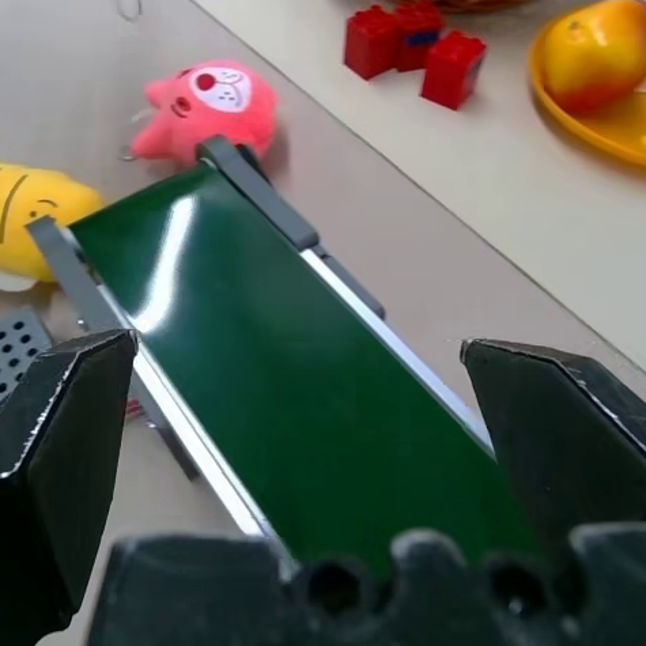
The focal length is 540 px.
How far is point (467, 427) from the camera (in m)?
0.196
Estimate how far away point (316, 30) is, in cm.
45.6
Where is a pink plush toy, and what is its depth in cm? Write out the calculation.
Position in the image: (212, 98)
Opposite edges: (153, 119), (275, 103)
Size in pixels = √((275 − 153)² + (119 − 103)²) = 123 px
Actual size ≈ 7.9 cm
Distance from the camera = focal length × actual size ÷ size in pixels = 540 × 7.9 ÷ 123 = 34.7 cm
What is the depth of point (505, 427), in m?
0.092
